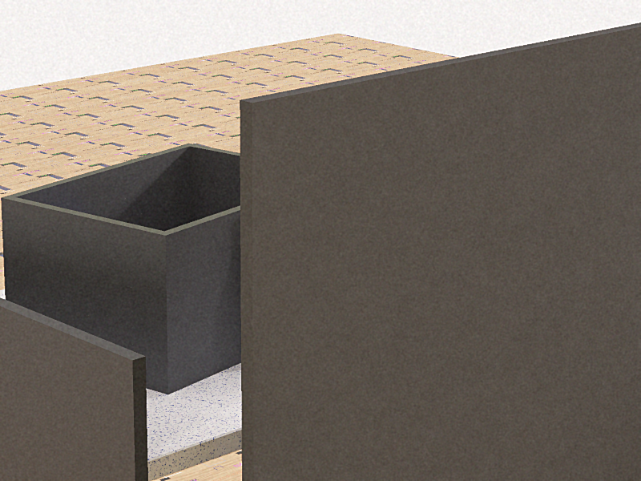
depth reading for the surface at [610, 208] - 2.56 m
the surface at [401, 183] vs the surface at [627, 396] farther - the surface at [627, 396]
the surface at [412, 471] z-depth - 2.39 m
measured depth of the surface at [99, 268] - 2.60 m
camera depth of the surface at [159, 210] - 2.94 m
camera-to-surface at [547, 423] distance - 2.56 m
